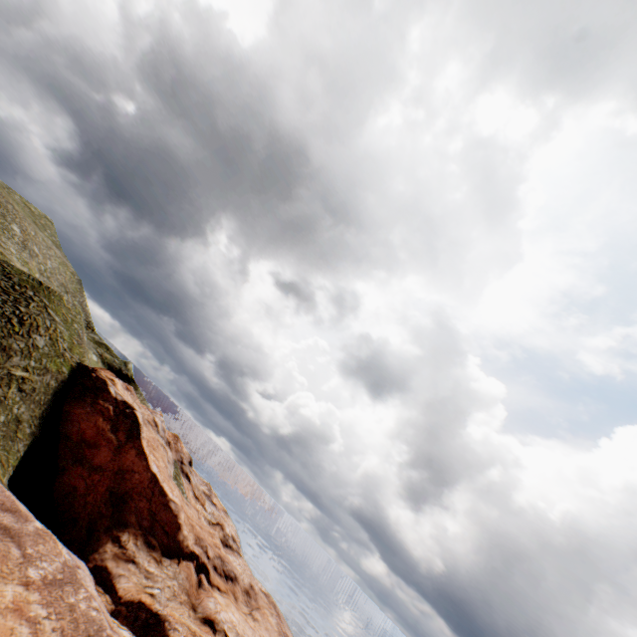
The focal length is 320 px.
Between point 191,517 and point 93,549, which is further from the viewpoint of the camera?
point 191,517

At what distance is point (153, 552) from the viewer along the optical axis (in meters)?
32.4

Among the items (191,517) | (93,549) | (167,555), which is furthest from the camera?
(191,517)

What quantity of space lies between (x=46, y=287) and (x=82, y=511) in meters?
27.0

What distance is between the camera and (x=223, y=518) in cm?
5297

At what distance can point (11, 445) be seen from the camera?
27.6 m

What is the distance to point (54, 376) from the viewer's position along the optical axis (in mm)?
34469

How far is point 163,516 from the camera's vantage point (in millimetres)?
34344

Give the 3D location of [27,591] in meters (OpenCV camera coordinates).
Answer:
(-15.42, 14.48, 16.88)

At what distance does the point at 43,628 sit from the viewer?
1603cm

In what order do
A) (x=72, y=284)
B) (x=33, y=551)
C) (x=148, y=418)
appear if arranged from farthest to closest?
(x=72, y=284) > (x=148, y=418) > (x=33, y=551)

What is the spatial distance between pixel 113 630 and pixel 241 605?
25.3 metres

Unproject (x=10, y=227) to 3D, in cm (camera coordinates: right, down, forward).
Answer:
(-5347, -1581, 5528)

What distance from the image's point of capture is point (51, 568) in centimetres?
1872

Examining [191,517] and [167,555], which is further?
[191,517]

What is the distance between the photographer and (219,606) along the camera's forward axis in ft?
111

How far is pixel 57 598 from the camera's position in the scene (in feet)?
57.9

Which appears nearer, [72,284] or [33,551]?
[33,551]

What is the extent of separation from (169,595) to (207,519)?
19287 mm

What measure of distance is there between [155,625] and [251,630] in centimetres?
1444

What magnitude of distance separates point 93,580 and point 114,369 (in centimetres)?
3736

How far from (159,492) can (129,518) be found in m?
3.26

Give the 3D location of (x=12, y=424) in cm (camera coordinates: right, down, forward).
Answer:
(-2725, 944, 2836)
